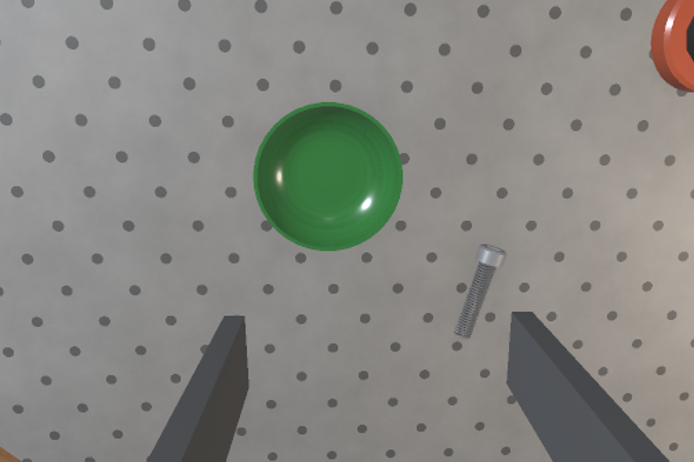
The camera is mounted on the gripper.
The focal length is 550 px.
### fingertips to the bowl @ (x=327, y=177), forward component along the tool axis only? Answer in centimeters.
Around 31.5 centimeters

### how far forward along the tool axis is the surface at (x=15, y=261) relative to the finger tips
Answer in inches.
Around 12.1 inches

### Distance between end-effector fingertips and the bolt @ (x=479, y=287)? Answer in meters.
Around 0.341 meters

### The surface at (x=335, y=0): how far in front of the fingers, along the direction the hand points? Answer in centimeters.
Around 31.6 centimeters

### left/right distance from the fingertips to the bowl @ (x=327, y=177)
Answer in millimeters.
Left by 20 millimeters

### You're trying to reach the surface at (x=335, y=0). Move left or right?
Left

